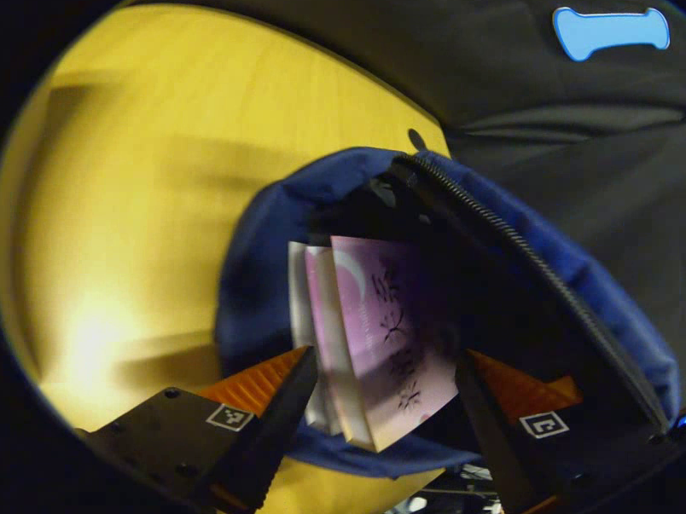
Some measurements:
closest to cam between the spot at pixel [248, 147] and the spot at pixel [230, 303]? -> The spot at pixel [230, 303]
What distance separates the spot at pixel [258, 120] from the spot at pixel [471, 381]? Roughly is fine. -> 28 cm
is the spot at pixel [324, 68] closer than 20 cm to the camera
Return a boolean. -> False
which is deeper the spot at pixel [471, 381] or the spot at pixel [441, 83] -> The spot at pixel [441, 83]
